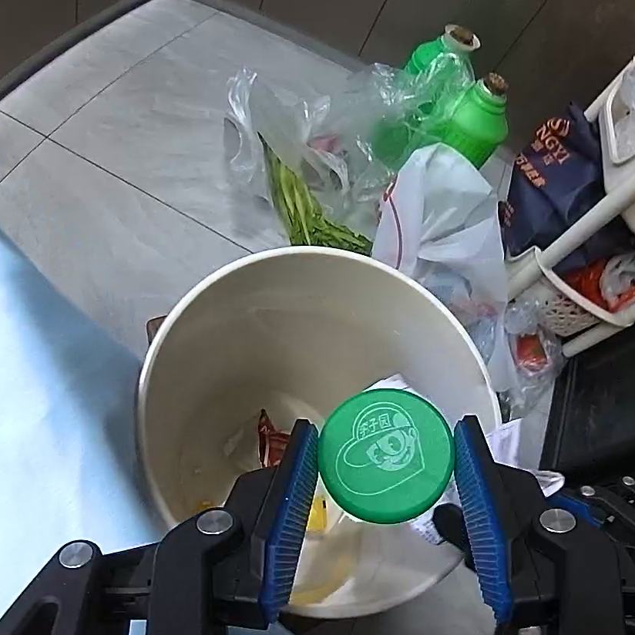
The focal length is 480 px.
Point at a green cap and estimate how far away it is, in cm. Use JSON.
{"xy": [387, 455], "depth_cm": 11.9}
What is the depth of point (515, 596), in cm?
6.5
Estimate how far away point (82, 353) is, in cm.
12.4
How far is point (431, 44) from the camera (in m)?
0.75
